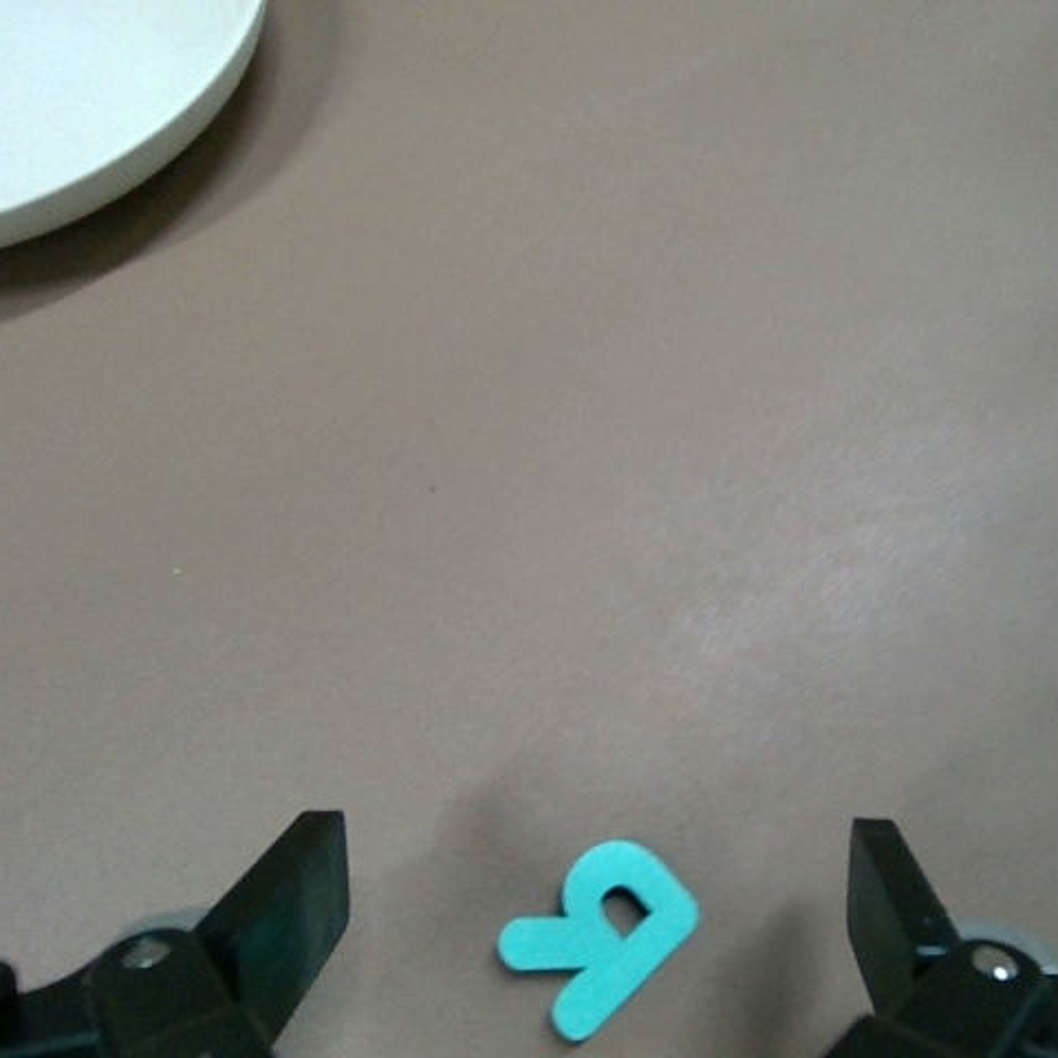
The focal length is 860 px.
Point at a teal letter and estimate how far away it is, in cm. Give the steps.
Position in the image: (602, 937)
Endpoints: (563, 896), (643, 984)
Size in pixels = sqrt((643 - 563)**2 + (984 - 896)**2) = 119 px
Actual size ~ 2.2 cm
Distance = focal length * actual size / size in pixels = 860 * 2.2 / 119 = 15.9 cm
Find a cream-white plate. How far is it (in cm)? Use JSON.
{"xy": [51, 87], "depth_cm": 24.8}
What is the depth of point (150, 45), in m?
0.26
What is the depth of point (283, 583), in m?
0.20
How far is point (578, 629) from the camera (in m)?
0.19
